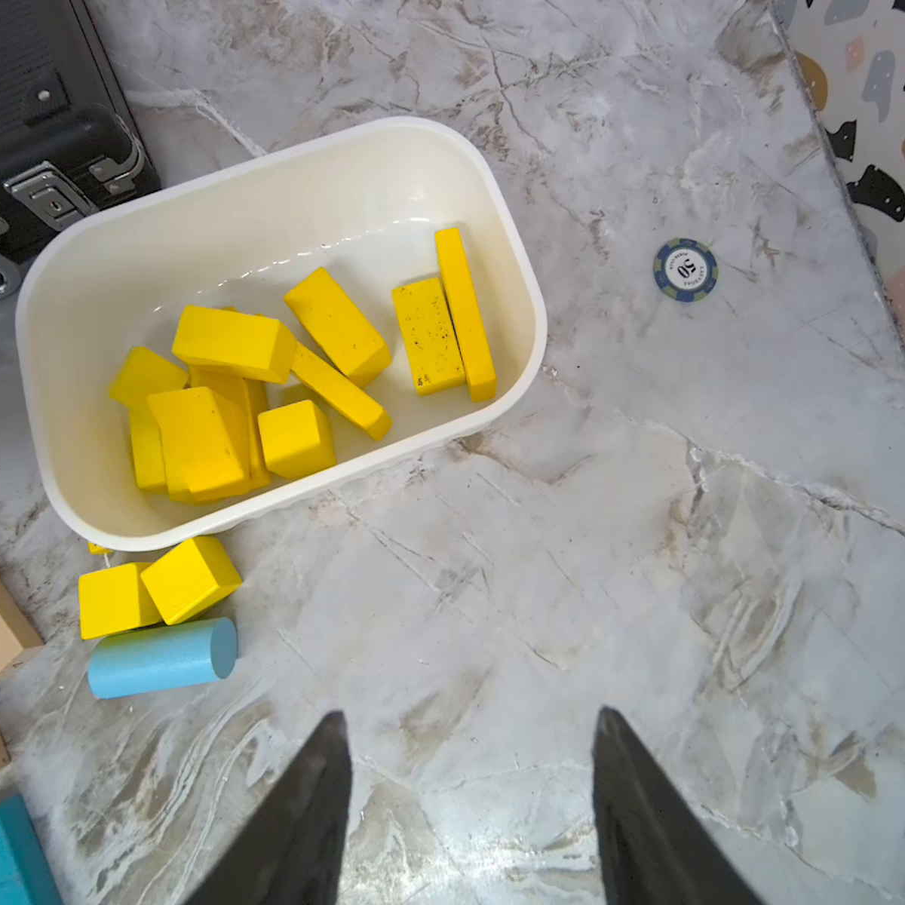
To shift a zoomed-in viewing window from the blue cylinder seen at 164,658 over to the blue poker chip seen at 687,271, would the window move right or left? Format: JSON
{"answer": "right"}
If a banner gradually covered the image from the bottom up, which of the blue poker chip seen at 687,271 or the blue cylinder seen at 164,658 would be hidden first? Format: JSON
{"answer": "the blue cylinder"}
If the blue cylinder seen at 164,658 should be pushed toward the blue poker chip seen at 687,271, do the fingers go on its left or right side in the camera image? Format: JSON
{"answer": "left"}
